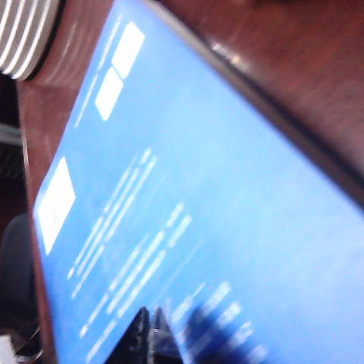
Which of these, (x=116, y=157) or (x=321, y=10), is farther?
(x=116, y=157)

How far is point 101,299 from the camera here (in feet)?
0.545

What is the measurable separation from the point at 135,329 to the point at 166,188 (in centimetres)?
6.3

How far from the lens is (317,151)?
0.326ft

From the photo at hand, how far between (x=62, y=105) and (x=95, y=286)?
0.606ft

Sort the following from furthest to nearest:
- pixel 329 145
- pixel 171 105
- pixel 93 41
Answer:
pixel 93 41 → pixel 171 105 → pixel 329 145

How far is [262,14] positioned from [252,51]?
0.013 metres

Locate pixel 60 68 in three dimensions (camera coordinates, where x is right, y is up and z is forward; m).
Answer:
(-0.111, 0.104, 0.314)

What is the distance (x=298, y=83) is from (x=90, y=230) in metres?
0.128

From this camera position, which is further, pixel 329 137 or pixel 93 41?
pixel 93 41

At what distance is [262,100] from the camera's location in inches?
4.67

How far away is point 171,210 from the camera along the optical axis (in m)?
0.134

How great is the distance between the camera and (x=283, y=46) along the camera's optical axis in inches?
4.67

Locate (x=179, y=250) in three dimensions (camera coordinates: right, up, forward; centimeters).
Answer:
(-0.1, -2.5, 12.8)

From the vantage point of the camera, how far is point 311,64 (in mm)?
108

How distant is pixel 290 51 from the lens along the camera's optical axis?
0.116 metres

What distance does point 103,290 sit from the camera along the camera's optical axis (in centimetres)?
16.7

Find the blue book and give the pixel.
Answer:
(221, 213)
